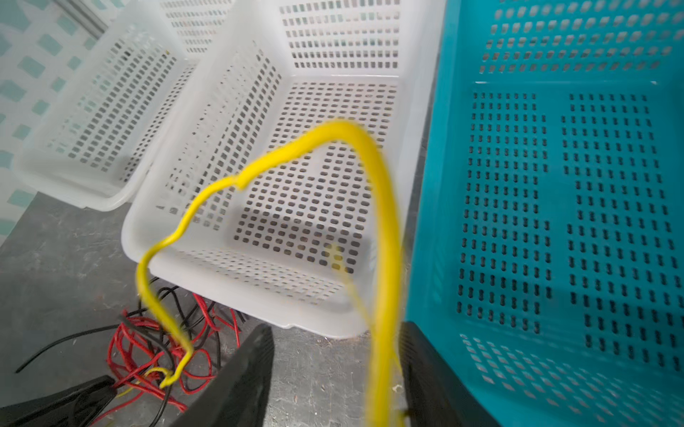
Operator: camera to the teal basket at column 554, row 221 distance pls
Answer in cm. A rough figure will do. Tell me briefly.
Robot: About 24 cm from the camera.
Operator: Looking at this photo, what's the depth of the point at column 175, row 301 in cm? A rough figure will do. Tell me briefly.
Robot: 32 cm.
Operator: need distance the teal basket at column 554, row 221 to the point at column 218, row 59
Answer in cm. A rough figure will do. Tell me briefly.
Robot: Just about 43 cm.
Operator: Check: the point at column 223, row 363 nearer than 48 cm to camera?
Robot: yes
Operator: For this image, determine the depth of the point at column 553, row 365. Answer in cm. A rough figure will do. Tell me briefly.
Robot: Roughly 19 cm.
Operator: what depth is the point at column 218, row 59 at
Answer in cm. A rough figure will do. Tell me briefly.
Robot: It's roughly 31 cm from the lens.
